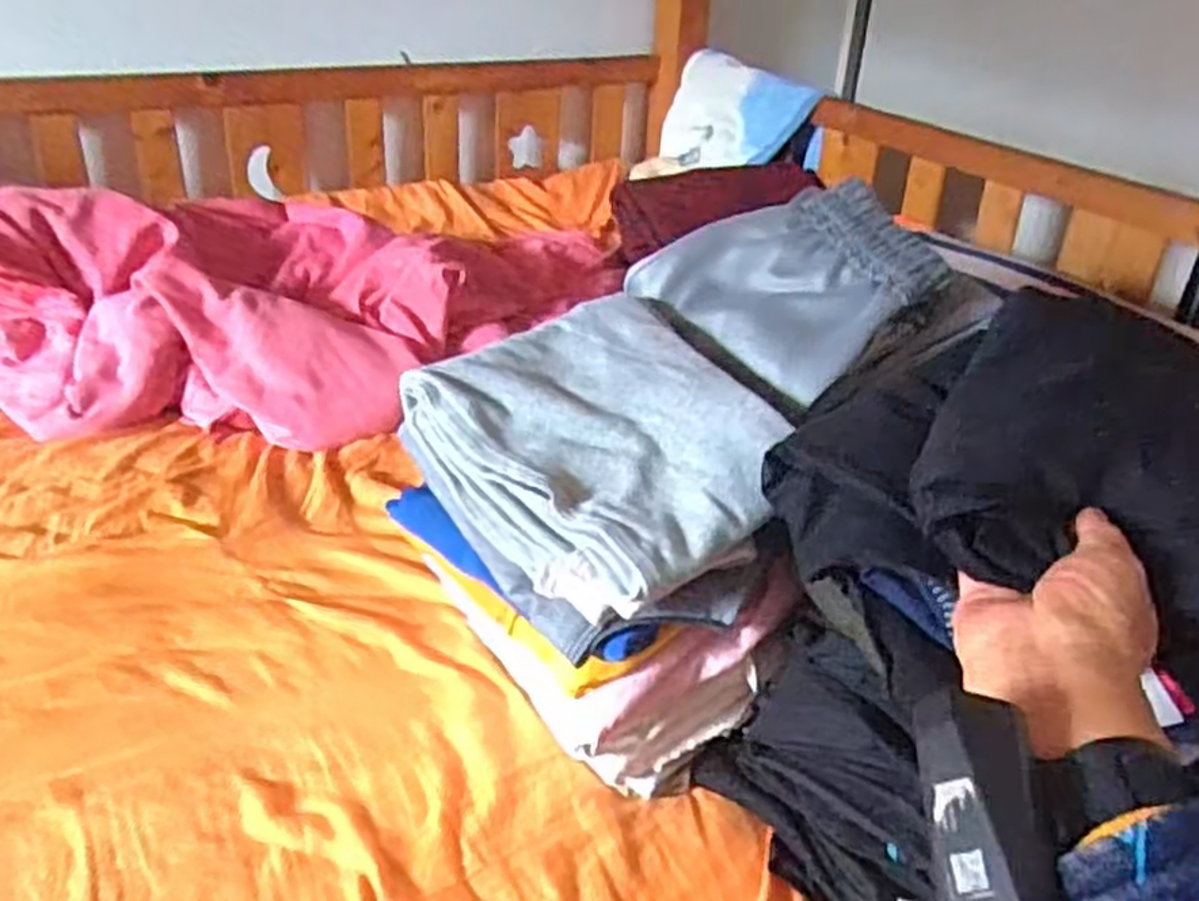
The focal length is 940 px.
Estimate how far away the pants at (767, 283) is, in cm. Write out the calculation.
Opposite edges: (700, 348), (869, 187)
True span ~ 16.4 cm
Apparent span = sqrt((869 - 700)**2 + (348 - 187)**2) = 233 px
Distance = focal length * true span / apparent span = 940 * 16.4 / 233 = 66.2 cm
